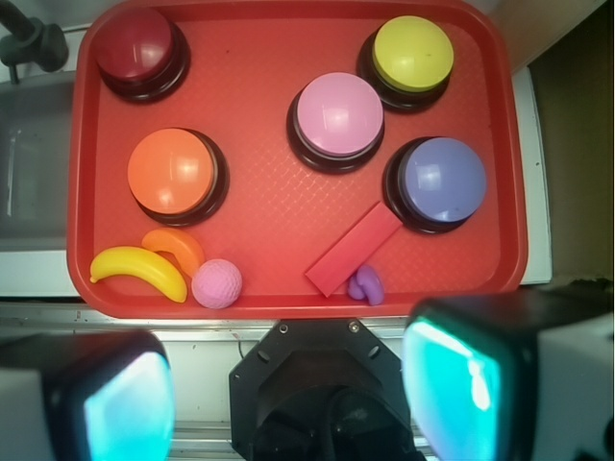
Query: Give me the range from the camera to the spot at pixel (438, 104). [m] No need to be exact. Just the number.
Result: 0.30
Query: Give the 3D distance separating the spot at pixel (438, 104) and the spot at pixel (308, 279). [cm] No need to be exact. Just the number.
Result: 21
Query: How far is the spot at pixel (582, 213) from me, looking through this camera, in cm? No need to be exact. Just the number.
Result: 26
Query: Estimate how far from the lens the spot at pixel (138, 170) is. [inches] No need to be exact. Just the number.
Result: 10
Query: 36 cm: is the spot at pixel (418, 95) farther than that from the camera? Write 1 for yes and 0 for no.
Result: 0
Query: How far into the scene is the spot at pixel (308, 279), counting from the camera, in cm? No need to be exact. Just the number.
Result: 28
